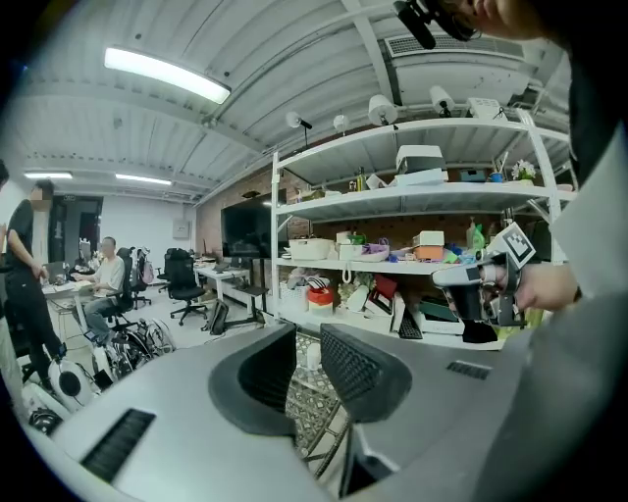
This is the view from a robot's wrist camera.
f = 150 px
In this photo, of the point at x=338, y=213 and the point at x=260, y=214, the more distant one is the point at x=260, y=214.
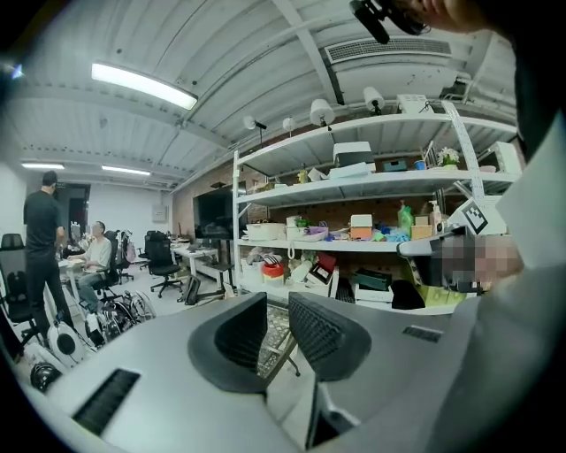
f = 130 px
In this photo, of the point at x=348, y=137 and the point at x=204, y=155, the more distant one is the point at x=204, y=155.
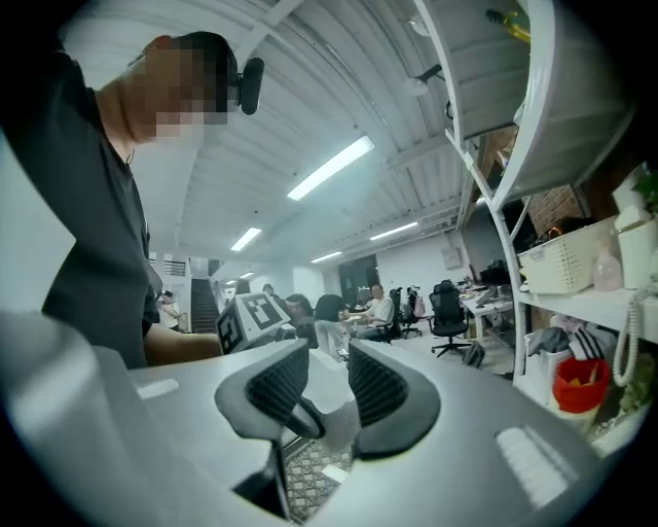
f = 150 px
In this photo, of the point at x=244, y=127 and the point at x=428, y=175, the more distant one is the point at x=428, y=175.
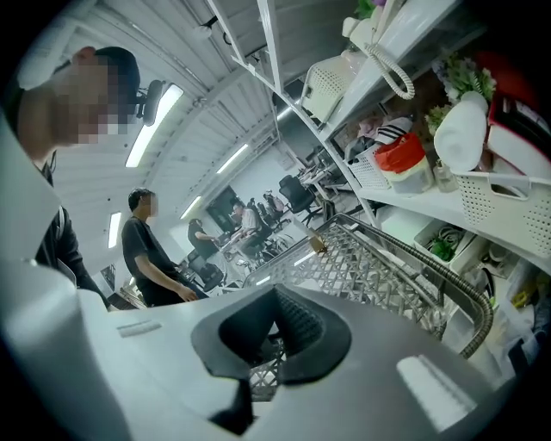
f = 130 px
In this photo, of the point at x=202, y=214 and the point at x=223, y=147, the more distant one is the point at x=202, y=214.
